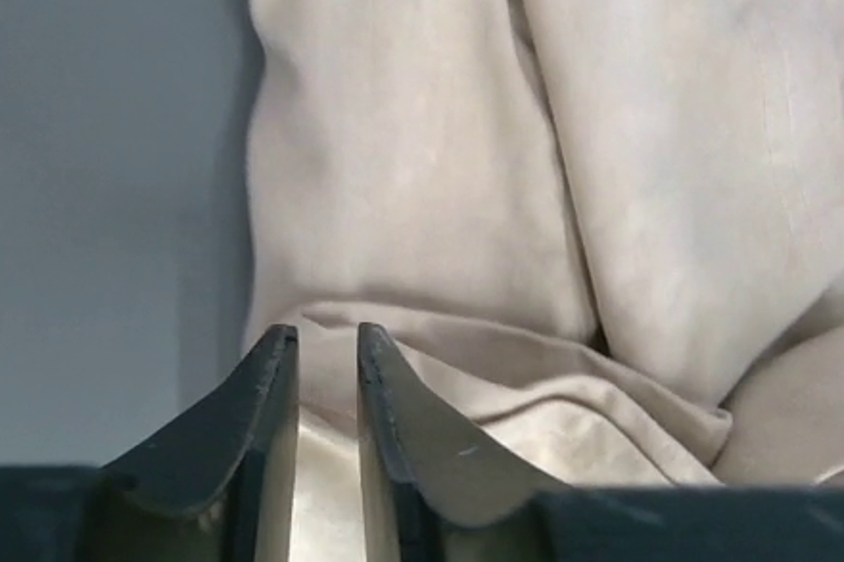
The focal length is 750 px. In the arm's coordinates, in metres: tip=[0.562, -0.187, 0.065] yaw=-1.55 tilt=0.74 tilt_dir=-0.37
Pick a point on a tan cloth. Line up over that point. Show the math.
Tan cloth: at (593, 35)
Where the gripper would land: (290, 309)
Offset right in the image ≈ 0.077 m
Offset up in the image ≈ 0.063 m
Image right, in the arm's axes = (cos(yaw), sin(yaw)) = (cos(-1.55), sin(-1.55)) = (0.021, -1.000)
Image up, in the arm's axes = (-sin(yaw), cos(yaw)) = (1.000, 0.021)
Move = offset right × image right + offset up × image up = 0.077 × (0.021, -1.000) + 0.063 × (1.000, 0.021) = (0.065, -0.076) m
Goal = tip + move = (0.562, -0.187) + (0.065, -0.076) = (0.627, -0.263) m
Length of the move = √(0.065² + (-0.076)²) = 0.100 m
Lined up already (within 0.02 m)? 0.100 ≥ 0.02, so no
